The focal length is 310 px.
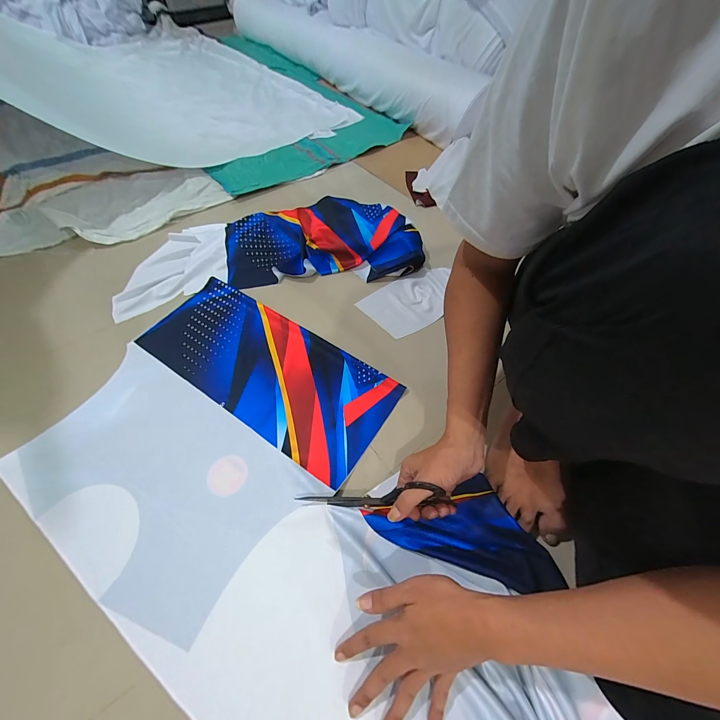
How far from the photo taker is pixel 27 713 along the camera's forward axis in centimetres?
35.3

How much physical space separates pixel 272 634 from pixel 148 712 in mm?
155

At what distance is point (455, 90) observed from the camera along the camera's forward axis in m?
0.971

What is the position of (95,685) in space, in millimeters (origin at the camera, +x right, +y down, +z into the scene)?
(-318, 392, 368)

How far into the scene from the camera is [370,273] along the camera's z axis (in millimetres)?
713

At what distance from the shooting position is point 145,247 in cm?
81.1

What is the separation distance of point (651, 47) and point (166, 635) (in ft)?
2.209

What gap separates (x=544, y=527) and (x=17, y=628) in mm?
726

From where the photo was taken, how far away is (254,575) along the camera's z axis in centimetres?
42.5

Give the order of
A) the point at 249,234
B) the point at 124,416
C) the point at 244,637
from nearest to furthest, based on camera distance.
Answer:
1. the point at 244,637
2. the point at 124,416
3. the point at 249,234

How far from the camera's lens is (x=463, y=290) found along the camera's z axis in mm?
418

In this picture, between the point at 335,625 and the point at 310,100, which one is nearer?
the point at 335,625

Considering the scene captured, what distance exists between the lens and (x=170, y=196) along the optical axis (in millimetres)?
905

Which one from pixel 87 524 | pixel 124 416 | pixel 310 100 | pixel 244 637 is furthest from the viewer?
pixel 310 100

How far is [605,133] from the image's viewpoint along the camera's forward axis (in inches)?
6.86

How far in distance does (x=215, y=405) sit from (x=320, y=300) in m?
0.306

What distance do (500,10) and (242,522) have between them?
4.464ft

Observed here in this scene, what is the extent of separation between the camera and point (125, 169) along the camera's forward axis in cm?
92.0

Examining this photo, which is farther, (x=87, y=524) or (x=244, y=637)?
(x=87, y=524)

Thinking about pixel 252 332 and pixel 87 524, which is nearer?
pixel 87 524

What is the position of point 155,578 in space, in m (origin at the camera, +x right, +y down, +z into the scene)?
(-0.279, 0.299, 0.418)

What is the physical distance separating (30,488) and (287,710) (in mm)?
484

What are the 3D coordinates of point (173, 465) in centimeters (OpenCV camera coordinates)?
(-30.5, 17.3, 49.9)
